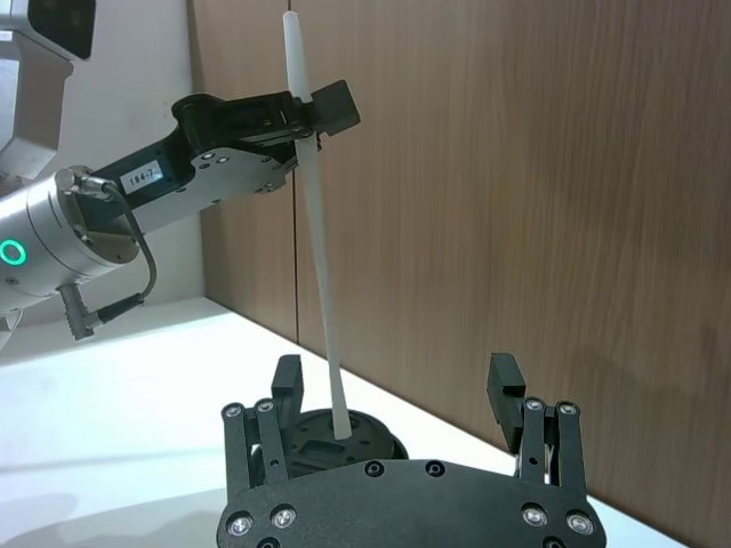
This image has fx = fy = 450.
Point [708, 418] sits 290 mm from the camera.
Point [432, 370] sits 473 mm from the camera.
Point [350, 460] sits 232 mm from the camera.
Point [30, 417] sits 459 mm from the camera.
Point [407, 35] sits 428 mm from the camera.
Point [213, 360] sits 612 mm from the camera.
